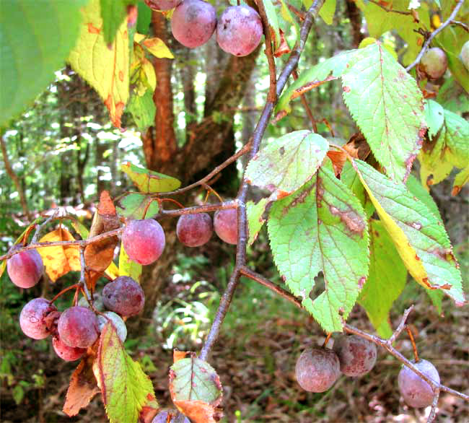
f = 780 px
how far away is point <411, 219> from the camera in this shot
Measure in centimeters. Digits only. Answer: 38
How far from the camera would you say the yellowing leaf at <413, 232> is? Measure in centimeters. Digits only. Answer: 38
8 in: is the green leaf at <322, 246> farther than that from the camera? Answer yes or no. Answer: yes
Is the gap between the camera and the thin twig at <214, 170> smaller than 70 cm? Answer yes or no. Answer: yes
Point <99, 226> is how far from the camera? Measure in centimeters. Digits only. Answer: 45
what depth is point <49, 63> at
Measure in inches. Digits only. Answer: 10
